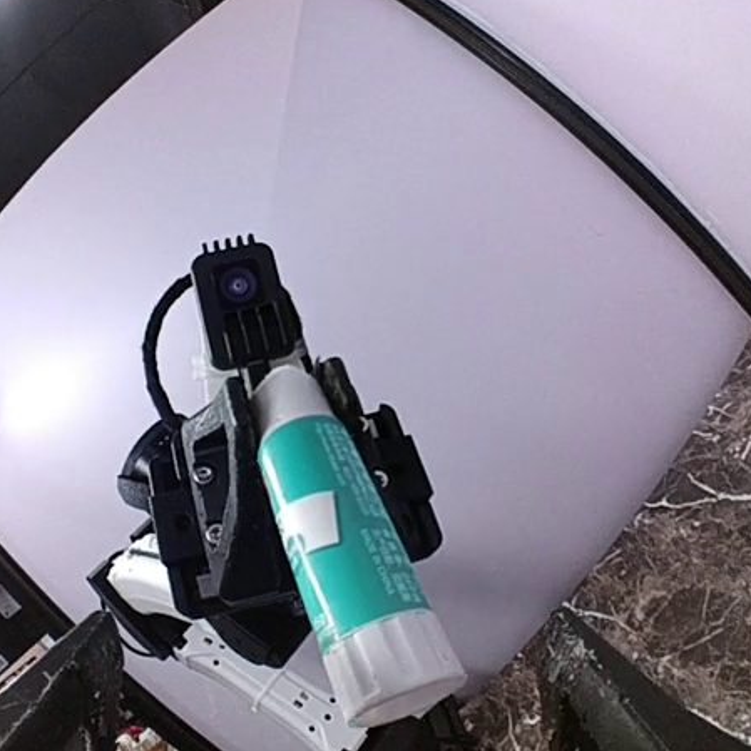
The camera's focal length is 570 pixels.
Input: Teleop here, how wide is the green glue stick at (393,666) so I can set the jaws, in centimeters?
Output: Maybe 2.2 cm.
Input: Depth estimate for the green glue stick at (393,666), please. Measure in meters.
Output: Estimated at 0.088 m.
